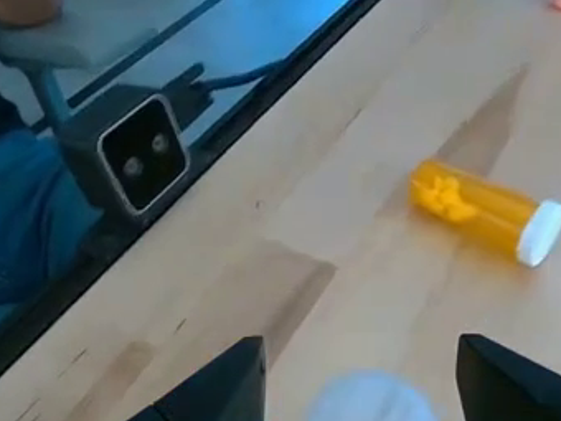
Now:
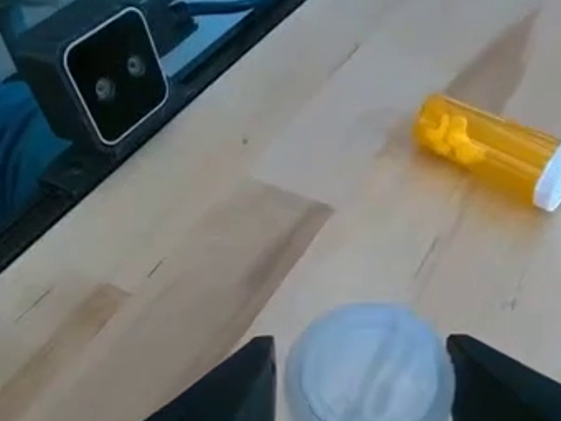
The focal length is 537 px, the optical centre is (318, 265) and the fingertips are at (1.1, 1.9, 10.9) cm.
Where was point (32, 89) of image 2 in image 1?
[69, 168]
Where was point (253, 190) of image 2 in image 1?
[265, 251]
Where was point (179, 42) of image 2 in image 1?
[197, 115]
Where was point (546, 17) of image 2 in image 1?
[534, 79]
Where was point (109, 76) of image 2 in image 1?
[137, 156]
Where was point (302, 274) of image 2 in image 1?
[311, 328]
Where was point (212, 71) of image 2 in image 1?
[229, 136]
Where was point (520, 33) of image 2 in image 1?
[508, 96]
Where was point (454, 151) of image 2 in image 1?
[447, 210]
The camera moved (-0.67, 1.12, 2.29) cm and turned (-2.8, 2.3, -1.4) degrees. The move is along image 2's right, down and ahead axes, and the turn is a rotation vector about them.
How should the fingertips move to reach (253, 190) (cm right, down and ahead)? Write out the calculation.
Same point in image 1: (265, 251)
Lens distortion: small
Without the rotation = (265, 251) rotated by (2.8, -2.3, 1.4) degrees = (244, 223)
Parallax in y = 223 - 190 = 33 px
Pixels from centre = 223 - 265 = -42 px
Depth = (focal length * move down - pixels from centre * move ahead) / parallax = (537 * 1.12 - (-42) * 2.29) / 33 = (601.44 - (-96.18)) / 33 = 697.62 / 33 = 21.1 cm
Right of the camera = (x - centre x) * depth / focal length = (253 - 318) * 21.1 / 537 = -2.6 cm
Down from the camera = (y - centre y) * depth / focal length = (190 - 265) * 21.1 / 537 = -2.9 cm
Offset = (right, down, depth) - fingertips = (-2.6, -2.9, 21.1) - (1.1, 1.9, 10.9) = (-3.7, -4.8, 10.2) cm
Would closing now pinch that exact spot? no
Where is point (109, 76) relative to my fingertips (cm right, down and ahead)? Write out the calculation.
Same point in image 1: (137, 156)
Lens distortion: small
Without the rotation = (137, 156) rotated by (2.8, -2.3, 1.4) degrees = (114, 122)
Parallax in y = 122 - 76 = 46 px
Pixels from centre = 122 - 265 = -143 px
Depth = (focal length * move down - pixels from centre * move ahead) / parallax = (537 * 1.12 - (-143) * 2.29) / 46 = (601.44 - (-327.47)) / 46 = 928.91 / 46 = 20.2 cm
Right of the camera = (x - centre x) * depth / focal length = (109 - 318) * 20.2 / 537 = -7.9 cm
Down from the camera = (y - centre y) * depth / focal length = (76 - 265) * 20.2 / 537 = -7.1 cm
Offset = (right, down, depth) - fingertips = (-7.9, -7.1, 20.2) - (1.1, 1.9, 10.9) = (-9.0, -9.0, 9.3) cm
Would closing now pinch that exact spot? no
